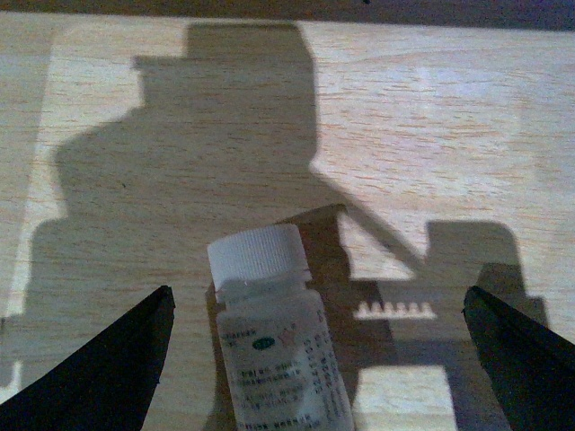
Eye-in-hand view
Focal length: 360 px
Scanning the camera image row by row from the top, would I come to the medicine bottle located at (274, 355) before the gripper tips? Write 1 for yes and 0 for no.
0
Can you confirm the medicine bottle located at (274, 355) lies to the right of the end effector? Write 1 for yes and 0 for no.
0
